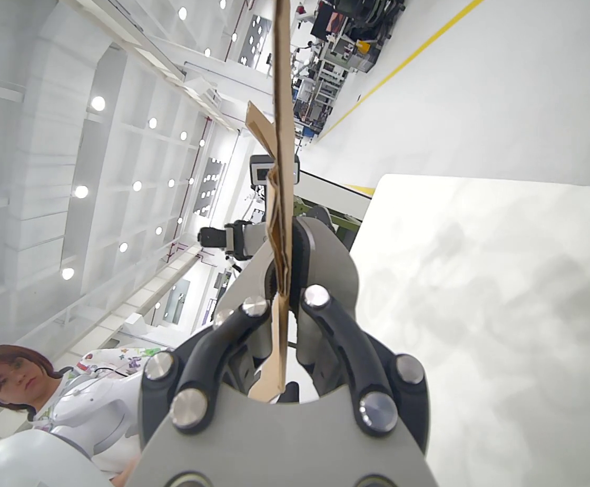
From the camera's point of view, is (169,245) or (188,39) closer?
(188,39)

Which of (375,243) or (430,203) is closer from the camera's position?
(430,203)

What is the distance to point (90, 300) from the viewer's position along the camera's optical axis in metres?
5.270

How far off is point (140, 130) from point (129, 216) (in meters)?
1.996

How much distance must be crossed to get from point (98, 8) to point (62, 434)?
472.8 centimetres

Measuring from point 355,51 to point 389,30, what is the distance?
19.45 inches

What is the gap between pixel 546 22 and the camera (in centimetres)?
91.1

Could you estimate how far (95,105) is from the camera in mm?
4036

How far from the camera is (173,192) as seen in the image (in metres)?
6.948

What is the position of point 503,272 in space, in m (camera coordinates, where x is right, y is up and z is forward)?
(0.234, -0.033, 0.270)

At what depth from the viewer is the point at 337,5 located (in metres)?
2.801

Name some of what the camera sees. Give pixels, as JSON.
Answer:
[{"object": "cardboard", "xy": [282, 125]}]

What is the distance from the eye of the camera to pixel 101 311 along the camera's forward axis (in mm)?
5548

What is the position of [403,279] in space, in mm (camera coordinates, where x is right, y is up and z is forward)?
(192, -63, 444)

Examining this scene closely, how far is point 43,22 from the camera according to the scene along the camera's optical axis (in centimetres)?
273.4

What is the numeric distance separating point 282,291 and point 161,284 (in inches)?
283.93

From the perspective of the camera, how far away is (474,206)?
0.336 m

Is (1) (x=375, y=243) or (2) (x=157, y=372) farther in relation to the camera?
(1) (x=375, y=243)
